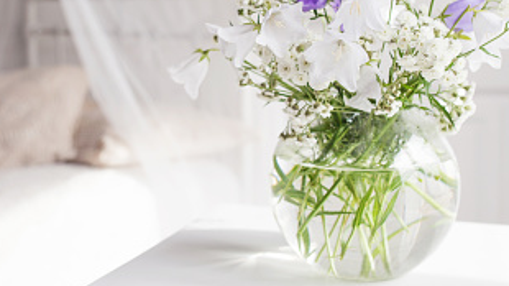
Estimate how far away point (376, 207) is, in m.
1.004
